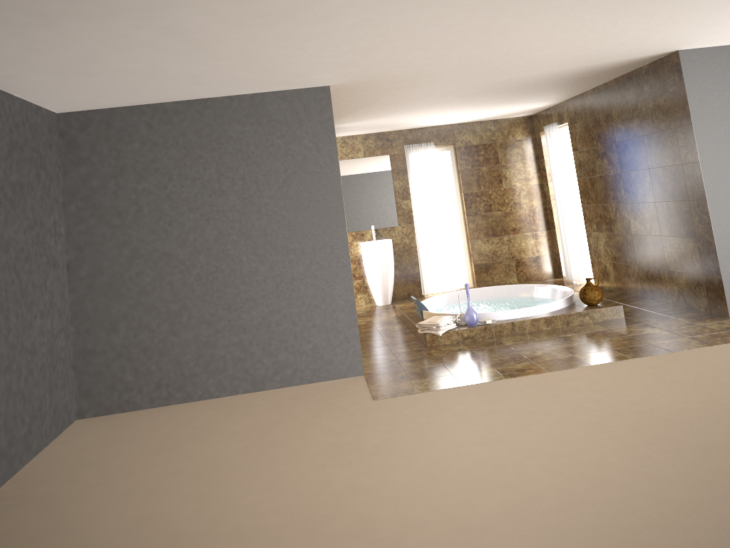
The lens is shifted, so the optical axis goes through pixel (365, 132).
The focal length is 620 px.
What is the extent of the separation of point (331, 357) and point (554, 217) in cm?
515

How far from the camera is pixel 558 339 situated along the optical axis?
5579mm

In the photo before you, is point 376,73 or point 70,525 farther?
point 376,73

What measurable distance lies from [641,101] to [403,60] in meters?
3.16

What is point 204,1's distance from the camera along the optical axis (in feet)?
10.2

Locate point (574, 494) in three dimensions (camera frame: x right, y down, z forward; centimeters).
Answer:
(94, 163, 276)

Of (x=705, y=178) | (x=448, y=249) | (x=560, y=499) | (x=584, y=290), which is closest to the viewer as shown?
(x=560, y=499)

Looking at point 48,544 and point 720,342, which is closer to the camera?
point 48,544

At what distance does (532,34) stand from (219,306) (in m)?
3.33

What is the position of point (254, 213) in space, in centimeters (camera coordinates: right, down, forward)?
(-94, 70, 528)

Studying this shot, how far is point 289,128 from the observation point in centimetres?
541

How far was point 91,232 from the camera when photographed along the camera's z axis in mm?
5131

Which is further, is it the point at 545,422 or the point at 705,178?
the point at 705,178

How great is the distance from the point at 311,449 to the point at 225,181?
2.34m

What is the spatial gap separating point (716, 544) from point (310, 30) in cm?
309

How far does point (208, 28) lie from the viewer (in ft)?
11.6

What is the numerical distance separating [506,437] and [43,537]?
95.9 inches

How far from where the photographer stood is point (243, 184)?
531 cm

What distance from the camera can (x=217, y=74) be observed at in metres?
4.60

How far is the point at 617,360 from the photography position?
4.70 m

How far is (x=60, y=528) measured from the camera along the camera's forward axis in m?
3.07

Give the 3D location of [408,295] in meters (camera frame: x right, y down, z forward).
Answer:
(0.64, 2.41, 9.08)

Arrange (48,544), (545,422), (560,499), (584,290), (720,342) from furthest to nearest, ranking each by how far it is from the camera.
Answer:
(584,290)
(720,342)
(545,422)
(48,544)
(560,499)
